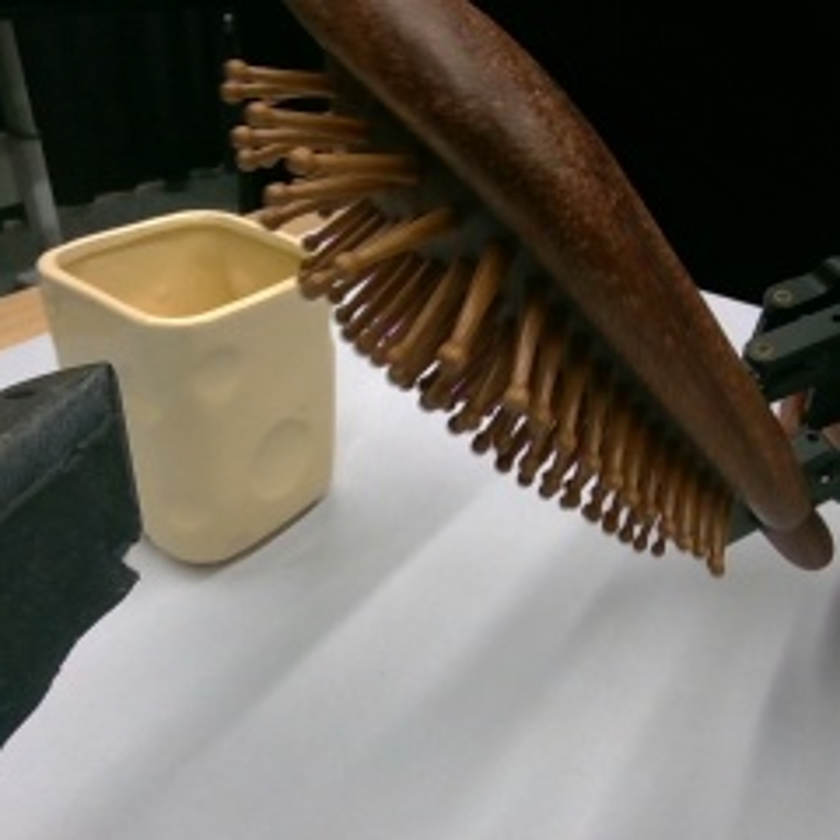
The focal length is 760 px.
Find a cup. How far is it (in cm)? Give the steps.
Location: (173, 295)
Endpoints: (141, 223), (282, 523)
Size in the image = √((282 − 141)² + (523 − 223)²) = 331 px
Real size ≈ 12.9 cm
Distance from the camera = focal length × real size / size in the image = 760 × 12.9 / 331 = 29.6 cm
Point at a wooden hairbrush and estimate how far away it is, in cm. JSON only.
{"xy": [495, 267], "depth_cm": 9.6}
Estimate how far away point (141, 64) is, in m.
2.084
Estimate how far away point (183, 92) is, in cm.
220.0
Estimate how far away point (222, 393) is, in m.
0.251
